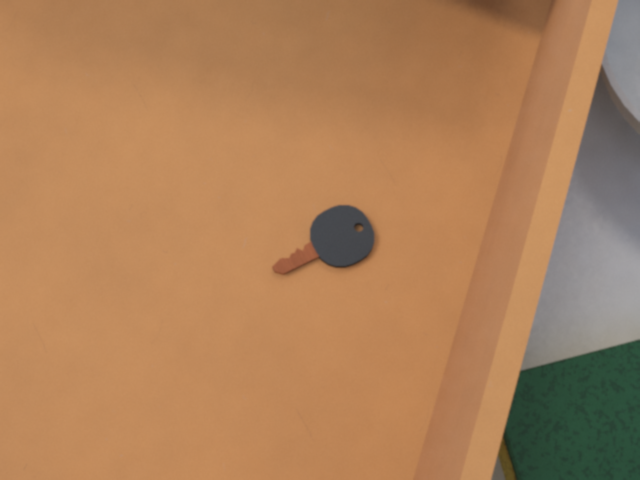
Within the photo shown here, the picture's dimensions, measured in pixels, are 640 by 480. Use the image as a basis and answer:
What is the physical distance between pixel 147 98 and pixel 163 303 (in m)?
0.097

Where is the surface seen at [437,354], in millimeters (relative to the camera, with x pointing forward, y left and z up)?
(422, -49, -48)

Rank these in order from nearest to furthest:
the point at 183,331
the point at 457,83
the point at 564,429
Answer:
the point at 564,429 < the point at 183,331 < the point at 457,83

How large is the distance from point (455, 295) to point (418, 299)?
16mm

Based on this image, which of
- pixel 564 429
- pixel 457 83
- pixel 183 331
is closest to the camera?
pixel 564 429

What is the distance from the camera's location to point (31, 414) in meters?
0.414

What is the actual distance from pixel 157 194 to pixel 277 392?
103 millimetres

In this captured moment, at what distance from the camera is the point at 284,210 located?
1.450 feet

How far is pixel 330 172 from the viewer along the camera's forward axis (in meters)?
0.447

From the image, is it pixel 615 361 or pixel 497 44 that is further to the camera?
pixel 497 44

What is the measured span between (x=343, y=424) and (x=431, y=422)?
3.7 cm

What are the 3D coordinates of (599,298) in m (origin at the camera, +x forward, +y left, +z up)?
(0.433, -0.120, -0.025)

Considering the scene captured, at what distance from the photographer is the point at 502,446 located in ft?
1.304

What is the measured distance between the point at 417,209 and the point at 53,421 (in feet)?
0.586

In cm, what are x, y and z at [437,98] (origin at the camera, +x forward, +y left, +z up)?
(45.9, -5.4, 6.5)

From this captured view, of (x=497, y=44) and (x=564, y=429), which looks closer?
(x=564, y=429)

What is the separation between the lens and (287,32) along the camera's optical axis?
46.9 centimetres

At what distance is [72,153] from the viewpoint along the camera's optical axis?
1.476ft

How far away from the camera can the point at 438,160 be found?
449 mm

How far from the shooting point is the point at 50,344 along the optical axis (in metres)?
0.423

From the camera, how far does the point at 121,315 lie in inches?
16.81

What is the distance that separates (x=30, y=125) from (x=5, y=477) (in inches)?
6.11
